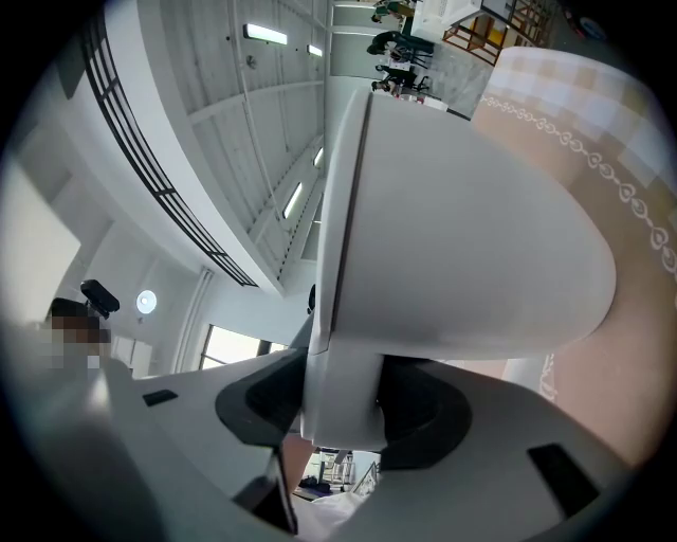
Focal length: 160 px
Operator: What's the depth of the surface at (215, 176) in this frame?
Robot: About 5.0 feet
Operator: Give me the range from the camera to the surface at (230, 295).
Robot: About 12.4 feet
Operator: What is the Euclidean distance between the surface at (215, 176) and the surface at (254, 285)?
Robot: About 9.6 feet
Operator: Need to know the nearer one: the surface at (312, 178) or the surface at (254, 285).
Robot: The surface at (254, 285)
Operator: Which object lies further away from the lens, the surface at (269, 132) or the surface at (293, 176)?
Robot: The surface at (293, 176)
